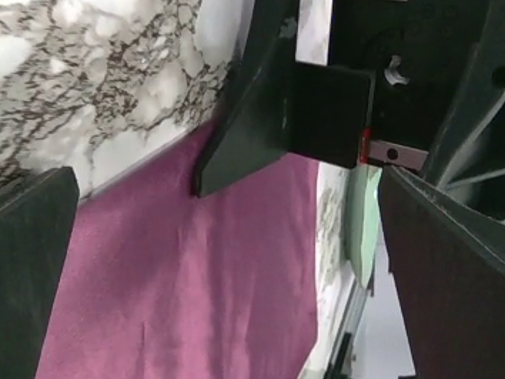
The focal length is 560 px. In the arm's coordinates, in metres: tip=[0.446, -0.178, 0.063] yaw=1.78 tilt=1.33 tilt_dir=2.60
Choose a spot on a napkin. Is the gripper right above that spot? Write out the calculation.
Napkin: at (199, 318)
Spot straight below the gripper: (79, 169)
Offset right in the image: about 0.088 m
Offset up in the image: about -0.085 m
Image right, in the arm's axes = (cos(yaw), sin(yaw)) = (cos(1.78), sin(1.78)) = (-0.208, 0.978)
Image up, in the arm's axes = (-sin(yaw), cos(yaw)) = (-0.978, -0.208)
Move = offset right * image right + offset up * image up = 0.088 * (-0.208, 0.978) + (-0.085) * (-0.978, -0.208) = (0.065, 0.104) m
New position = tip + move = (0.446, -0.178) + (0.065, 0.104) = (0.511, -0.074) m
Length of the move = sqrt(0.065^2 + 0.104^2) = 0.123 m
Lined up (within 0.02 m)? 0.123 >= 0.02, so no
